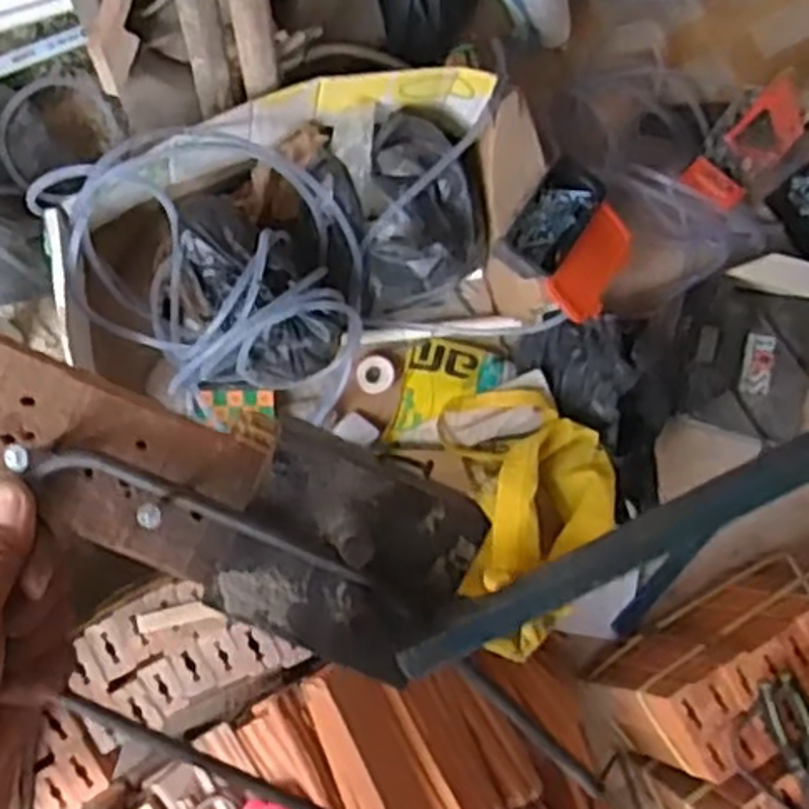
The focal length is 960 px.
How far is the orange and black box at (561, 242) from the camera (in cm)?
117.6
